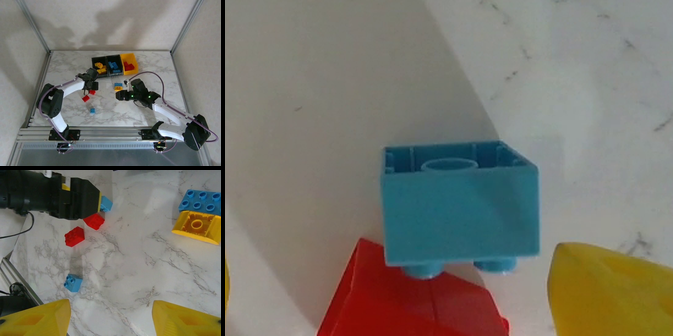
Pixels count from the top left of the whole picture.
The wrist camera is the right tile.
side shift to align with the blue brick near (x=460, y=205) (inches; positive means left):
-0.6
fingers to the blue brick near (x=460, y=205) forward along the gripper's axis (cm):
0.6
